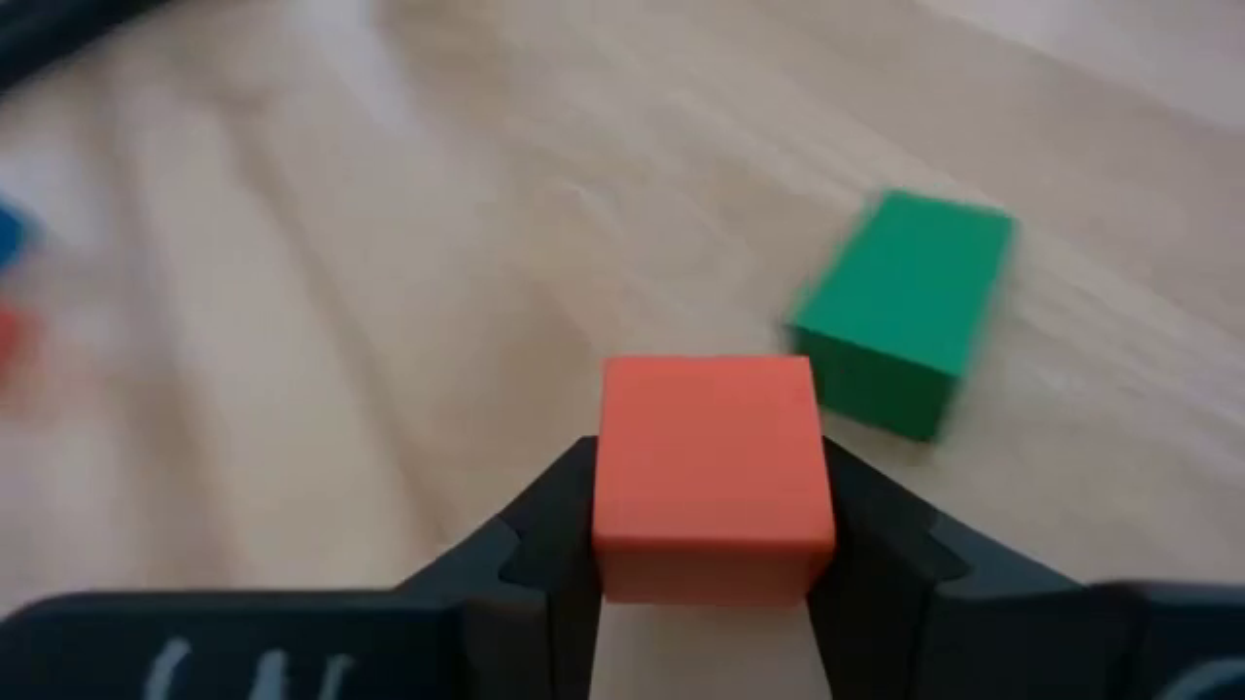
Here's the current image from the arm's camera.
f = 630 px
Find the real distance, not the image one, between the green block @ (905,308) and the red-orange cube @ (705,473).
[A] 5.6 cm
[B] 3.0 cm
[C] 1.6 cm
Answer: [A] 5.6 cm
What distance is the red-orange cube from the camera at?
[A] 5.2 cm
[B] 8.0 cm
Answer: [B] 8.0 cm
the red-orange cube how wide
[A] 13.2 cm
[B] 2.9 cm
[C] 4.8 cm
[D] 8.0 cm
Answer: [B] 2.9 cm
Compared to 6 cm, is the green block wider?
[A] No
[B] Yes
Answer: [A] No
